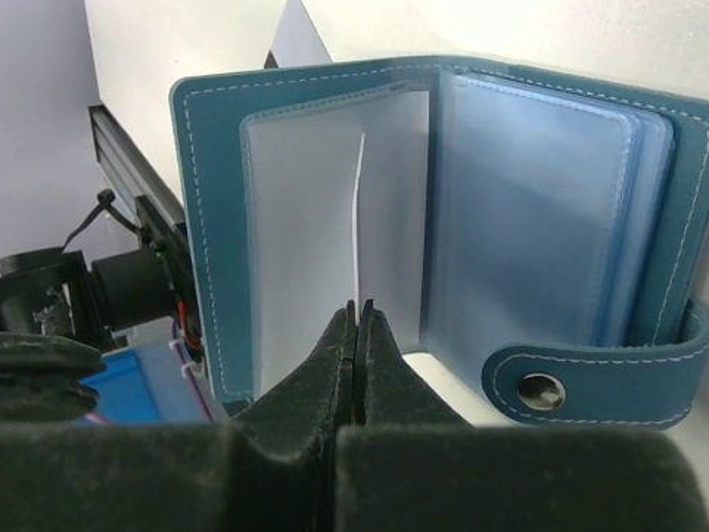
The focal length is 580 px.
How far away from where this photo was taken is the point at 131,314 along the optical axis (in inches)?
18.74

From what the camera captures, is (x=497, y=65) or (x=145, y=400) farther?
(x=145, y=400)

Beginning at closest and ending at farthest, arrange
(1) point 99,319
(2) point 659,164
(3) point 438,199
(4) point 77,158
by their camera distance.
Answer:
(2) point 659,164, (3) point 438,199, (1) point 99,319, (4) point 77,158

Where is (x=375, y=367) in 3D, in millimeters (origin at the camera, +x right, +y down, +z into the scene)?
(4, 18, 104)

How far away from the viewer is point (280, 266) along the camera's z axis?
0.16 meters

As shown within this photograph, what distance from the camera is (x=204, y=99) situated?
133 millimetres

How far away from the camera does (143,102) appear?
1.548 feet

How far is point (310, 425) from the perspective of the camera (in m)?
0.08

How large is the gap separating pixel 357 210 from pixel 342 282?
23mm

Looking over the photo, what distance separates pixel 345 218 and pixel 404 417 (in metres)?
0.09

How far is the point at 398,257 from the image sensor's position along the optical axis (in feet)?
0.58

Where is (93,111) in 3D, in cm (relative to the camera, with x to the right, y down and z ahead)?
(-30.4, -18.1, 68.3)

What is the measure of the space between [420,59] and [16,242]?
71.9 cm

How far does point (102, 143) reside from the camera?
0.68 m

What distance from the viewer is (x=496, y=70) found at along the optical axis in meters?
0.15

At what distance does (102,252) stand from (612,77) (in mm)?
780

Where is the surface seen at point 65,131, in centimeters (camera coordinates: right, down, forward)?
(-33.8, -15.7, 68.6)

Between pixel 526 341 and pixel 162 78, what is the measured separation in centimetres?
35.0

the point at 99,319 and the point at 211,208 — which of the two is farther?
the point at 99,319

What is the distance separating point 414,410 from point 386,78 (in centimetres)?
10.0

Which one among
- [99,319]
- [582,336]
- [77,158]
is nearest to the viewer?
[582,336]

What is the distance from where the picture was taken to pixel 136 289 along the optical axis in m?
0.47

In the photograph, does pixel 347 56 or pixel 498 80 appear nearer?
pixel 498 80
